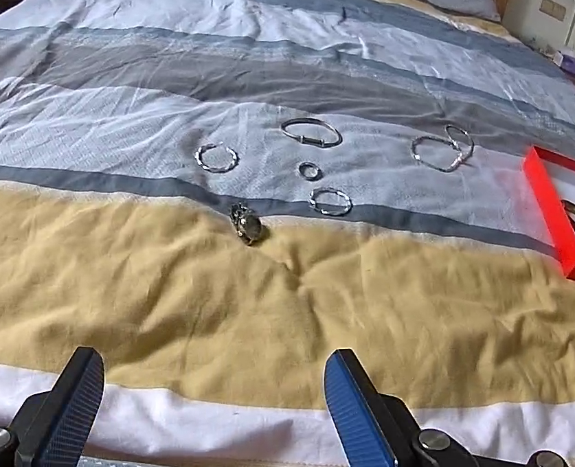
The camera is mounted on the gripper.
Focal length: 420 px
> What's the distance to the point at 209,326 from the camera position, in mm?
273
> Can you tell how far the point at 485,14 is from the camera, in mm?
1437
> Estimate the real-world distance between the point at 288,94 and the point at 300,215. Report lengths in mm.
241
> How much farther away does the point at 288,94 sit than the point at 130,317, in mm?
281
